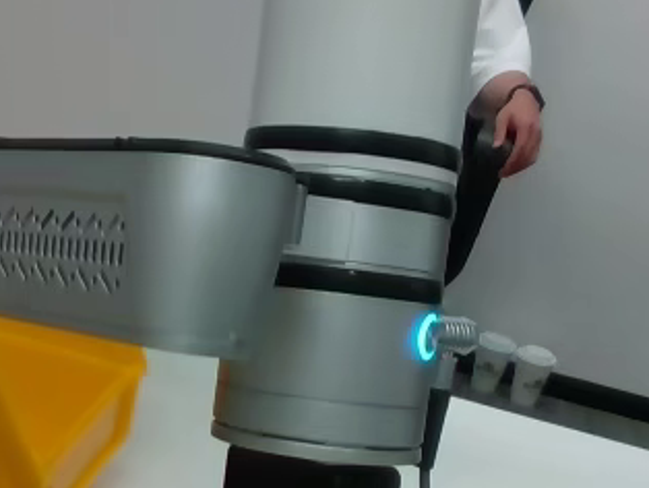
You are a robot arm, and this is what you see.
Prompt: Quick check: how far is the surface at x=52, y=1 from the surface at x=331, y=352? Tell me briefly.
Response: My estimate is 0.568 m.

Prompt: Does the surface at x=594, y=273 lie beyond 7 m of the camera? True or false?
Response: False.

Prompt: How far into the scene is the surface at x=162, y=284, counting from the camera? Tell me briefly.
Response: The depth is 0.253 m.

